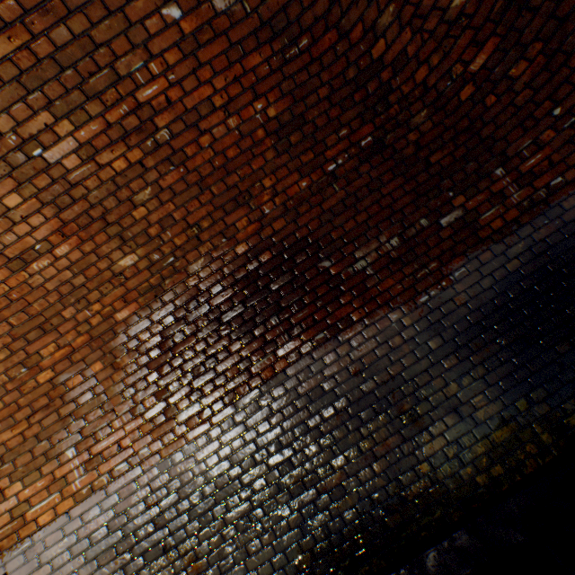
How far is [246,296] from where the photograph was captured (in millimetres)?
2738

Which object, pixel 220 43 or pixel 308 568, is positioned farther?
pixel 308 568

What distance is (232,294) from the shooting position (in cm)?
274

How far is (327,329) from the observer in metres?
2.63

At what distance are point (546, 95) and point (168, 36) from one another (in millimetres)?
2962

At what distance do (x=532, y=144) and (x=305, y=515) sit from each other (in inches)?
147

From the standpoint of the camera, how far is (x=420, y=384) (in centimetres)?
245

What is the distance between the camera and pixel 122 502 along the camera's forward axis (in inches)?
101

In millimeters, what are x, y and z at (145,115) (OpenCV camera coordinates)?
(-1094, -1322, 2209)

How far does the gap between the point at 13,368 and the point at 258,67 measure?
3.44 meters

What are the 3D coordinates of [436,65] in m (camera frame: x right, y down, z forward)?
(1.29, -1.93, 2.50)

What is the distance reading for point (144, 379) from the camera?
8.97 feet

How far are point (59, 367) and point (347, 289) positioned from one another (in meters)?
2.82

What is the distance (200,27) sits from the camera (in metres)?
2.04

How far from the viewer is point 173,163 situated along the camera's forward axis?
243 cm

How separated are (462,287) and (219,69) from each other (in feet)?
8.84

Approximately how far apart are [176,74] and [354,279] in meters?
2.17

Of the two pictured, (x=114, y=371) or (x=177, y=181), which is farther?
(x=114, y=371)

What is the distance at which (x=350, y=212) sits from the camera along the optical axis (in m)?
2.73

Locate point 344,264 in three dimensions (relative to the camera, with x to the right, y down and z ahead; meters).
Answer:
(0.54, -0.22, 2.70)

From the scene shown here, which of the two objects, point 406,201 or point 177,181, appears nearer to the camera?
point 177,181
